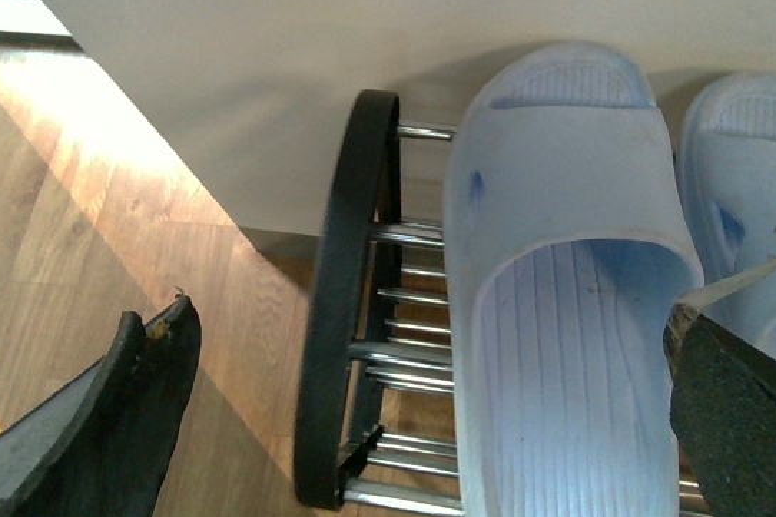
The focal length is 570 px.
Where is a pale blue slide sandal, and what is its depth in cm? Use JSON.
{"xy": [571, 258], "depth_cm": 26.0}
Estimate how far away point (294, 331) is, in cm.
74.0
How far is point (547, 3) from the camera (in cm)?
25.3
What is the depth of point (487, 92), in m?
0.267
